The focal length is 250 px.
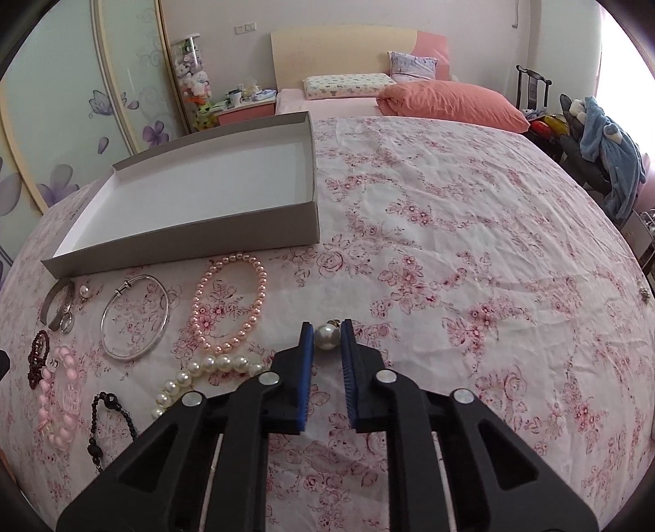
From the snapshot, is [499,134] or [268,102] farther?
[268,102]

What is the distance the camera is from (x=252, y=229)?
15.3 centimetres

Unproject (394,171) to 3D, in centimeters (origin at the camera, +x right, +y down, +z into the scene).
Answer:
(6.6, -9.3, 23.1)

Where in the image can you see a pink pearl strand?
[199, 303]

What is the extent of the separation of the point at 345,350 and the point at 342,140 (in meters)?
0.27

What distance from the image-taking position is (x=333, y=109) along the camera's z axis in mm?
1269

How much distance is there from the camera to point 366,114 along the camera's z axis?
3.933 ft

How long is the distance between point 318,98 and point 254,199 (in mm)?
1617

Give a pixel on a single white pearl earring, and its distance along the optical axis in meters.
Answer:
[326, 338], 0.121 meters

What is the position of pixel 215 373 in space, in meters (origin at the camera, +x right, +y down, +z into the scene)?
(-0.060, 0.058, 0.119)

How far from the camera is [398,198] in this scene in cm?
20.3

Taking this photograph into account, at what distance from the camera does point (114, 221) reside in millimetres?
223

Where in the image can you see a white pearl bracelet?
(213, 362)

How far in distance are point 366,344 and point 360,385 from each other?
2.04 inches

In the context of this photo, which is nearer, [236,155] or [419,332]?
[419,332]

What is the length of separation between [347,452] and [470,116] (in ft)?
4.04

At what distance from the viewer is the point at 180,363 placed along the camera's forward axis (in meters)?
0.12

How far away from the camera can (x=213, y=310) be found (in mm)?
144

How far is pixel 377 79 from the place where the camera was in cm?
146.1

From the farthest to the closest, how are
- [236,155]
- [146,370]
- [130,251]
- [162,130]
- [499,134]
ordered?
[162,130] > [499,134] > [236,155] > [130,251] > [146,370]
